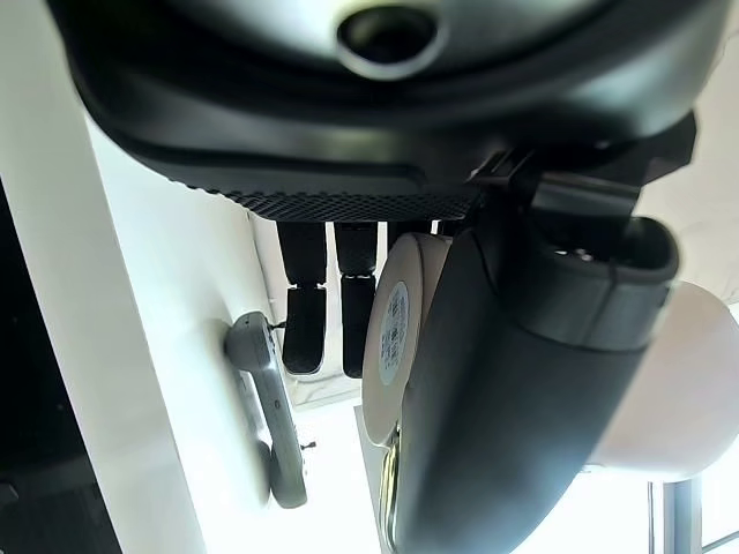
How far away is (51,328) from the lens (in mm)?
156

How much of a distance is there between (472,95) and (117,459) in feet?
0.705

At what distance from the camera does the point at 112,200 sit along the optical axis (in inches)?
6.53

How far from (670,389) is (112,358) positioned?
0.226m

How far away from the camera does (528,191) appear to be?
5.2 centimetres

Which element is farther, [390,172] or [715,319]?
[715,319]

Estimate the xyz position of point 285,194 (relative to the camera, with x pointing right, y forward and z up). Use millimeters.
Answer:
(-21, 73, 20)

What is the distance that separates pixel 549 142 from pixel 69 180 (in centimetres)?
19.6

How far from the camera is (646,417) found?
0.113m

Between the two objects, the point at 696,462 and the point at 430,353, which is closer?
the point at 430,353

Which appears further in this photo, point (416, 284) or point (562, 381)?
point (416, 284)

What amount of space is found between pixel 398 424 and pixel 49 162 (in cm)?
18.5

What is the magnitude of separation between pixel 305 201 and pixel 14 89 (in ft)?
0.541

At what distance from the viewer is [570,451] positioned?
0.197 feet

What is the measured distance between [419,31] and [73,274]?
187mm

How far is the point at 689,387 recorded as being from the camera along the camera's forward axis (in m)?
0.111

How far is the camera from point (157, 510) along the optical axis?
17.7 cm

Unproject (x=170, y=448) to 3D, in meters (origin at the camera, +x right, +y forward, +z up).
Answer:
(-0.109, 0.178, -0.079)

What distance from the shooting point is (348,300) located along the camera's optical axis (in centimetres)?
15.8

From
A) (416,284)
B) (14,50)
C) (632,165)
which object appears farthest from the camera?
(14,50)

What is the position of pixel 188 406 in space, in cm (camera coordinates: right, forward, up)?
(-11.3, 20.1, -6.5)

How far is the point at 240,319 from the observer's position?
304mm

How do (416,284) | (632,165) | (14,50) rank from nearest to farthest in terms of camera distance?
(632,165) → (416,284) → (14,50)
